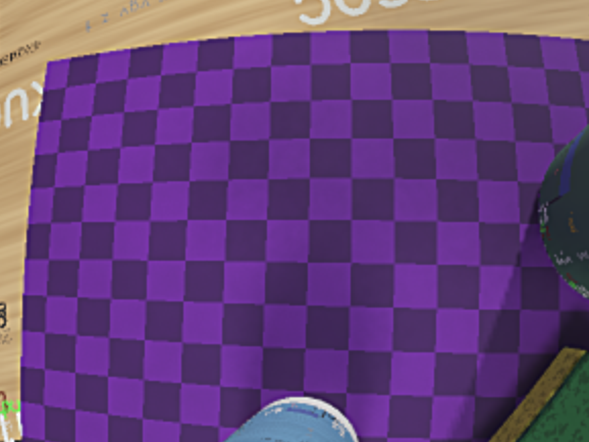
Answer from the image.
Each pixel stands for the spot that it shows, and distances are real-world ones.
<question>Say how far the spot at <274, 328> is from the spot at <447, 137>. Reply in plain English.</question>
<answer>From the spot at <274, 328> to the spot at <447, 137> it is 10.8cm.</answer>
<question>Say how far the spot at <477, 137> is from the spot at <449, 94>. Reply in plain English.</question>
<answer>From the spot at <477, 137> to the spot at <449, 94> it is 2.2cm.</answer>
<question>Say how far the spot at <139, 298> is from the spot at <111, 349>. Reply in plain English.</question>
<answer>From the spot at <139, 298> to the spot at <111, 349> it is 2.7cm.</answer>
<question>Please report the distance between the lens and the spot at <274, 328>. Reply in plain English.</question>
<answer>Relative to the camera, the spot at <274, 328> sits at a depth of 21.8cm.</answer>
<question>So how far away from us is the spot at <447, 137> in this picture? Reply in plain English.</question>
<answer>Seen from the camera, the spot at <447, 137> lies at a depth of 22.1cm.</answer>
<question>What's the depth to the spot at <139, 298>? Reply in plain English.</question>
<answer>Measured from the camera, the spot at <139, 298> is 22.8cm away.</answer>
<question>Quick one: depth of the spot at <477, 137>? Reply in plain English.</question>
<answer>The distance between the camera and the spot at <477, 137> comes out to 22.0cm.</answer>
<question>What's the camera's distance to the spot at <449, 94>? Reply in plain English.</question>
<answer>Seen from the camera, the spot at <449, 94> lies at a depth of 22.4cm.</answer>
